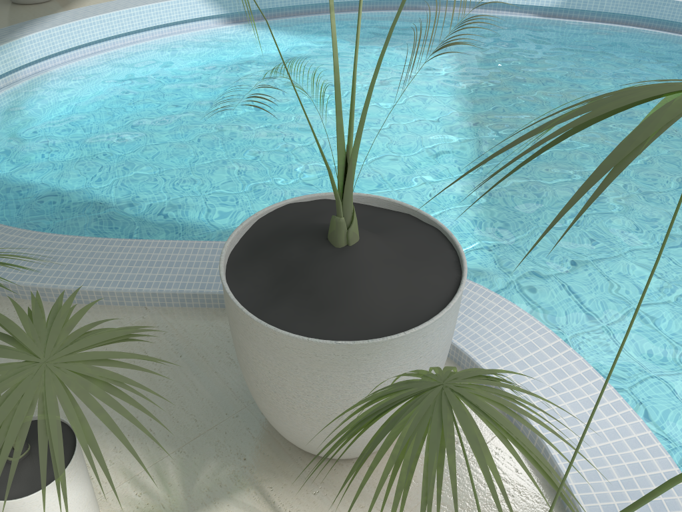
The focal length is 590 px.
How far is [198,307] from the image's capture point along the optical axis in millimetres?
2371

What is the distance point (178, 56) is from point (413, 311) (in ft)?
15.9

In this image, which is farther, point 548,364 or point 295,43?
point 295,43

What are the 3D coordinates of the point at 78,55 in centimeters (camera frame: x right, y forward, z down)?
(-242, 545, -185)

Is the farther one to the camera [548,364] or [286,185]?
[286,185]

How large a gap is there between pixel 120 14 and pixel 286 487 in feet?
16.9

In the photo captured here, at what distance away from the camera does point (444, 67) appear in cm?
537

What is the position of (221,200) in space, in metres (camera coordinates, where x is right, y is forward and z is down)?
(-0.71, 3.51, -0.33)

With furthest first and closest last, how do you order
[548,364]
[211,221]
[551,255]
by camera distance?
[211,221] > [551,255] > [548,364]

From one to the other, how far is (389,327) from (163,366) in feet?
3.49

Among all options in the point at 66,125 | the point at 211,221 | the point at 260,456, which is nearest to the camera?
the point at 260,456

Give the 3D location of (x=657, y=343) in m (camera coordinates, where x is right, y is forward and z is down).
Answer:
(1.40, 2.61, 0.38)

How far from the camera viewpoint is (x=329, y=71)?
5.26 meters

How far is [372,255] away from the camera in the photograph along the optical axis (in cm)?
152

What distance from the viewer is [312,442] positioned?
164cm

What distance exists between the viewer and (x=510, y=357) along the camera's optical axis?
2071 millimetres

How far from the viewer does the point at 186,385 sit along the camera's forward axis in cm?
205

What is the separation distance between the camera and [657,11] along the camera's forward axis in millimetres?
6240

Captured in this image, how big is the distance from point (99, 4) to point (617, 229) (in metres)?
5.05

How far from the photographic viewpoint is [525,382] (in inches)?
78.0

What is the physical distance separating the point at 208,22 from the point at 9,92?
2260 millimetres

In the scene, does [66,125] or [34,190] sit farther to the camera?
[66,125]

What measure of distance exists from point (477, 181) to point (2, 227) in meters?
2.64
